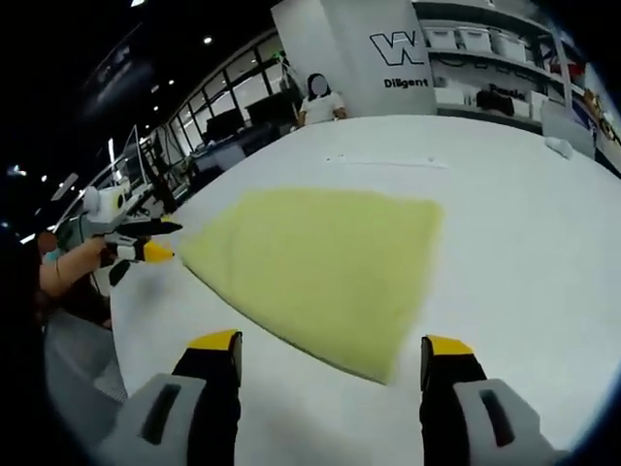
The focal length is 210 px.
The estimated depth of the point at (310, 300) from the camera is 17.6 centimeters.
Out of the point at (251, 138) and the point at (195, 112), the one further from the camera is the point at (195, 112).
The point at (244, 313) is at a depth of 18.2 centimeters.
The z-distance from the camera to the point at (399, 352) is 12.1 centimeters.
